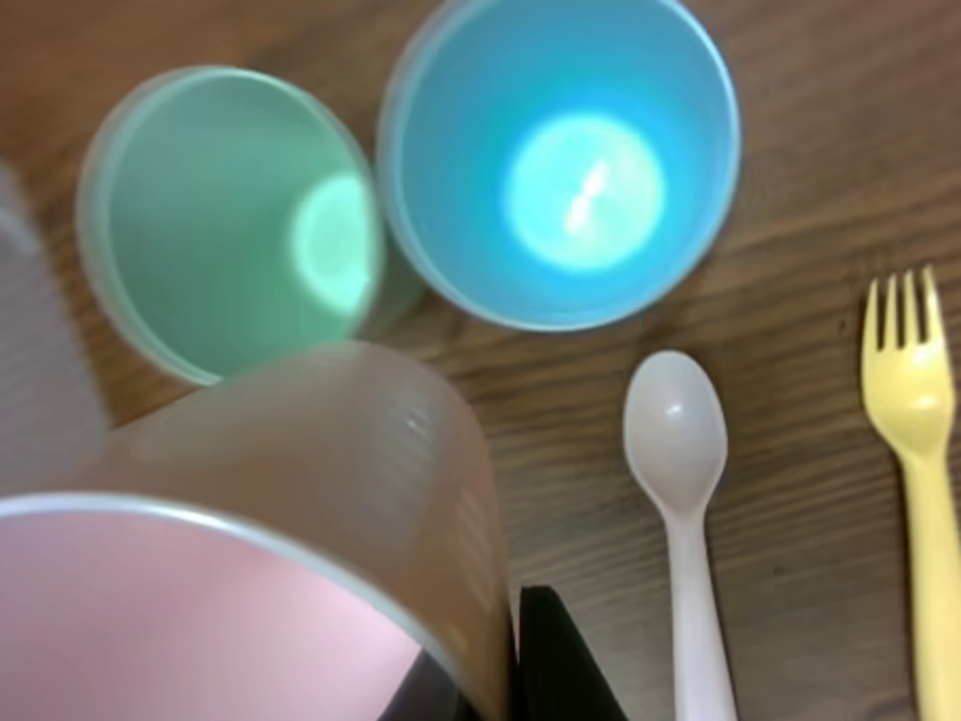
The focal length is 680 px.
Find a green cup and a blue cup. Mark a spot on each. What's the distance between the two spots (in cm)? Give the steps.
Green cup: pixel (240, 265), depth ≈ 21.1 cm
Blue cup: pixel (558, 129), depth ≈ 22.3 cm
Offset in the image plane ≈ 11.0 cm
Depth offset = 22.3 - 21.1 = 1.2 cm
Total distance = sqrt(offset in the image plane^2 + depth offset^2) = sqrt(11.0^2 + 1.2^2) = 11.1 cm
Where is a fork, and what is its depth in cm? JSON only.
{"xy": [905, 368], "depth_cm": 20.8}
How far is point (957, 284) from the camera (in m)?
0.21
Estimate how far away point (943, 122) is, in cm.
20.0
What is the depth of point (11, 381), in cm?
28.3
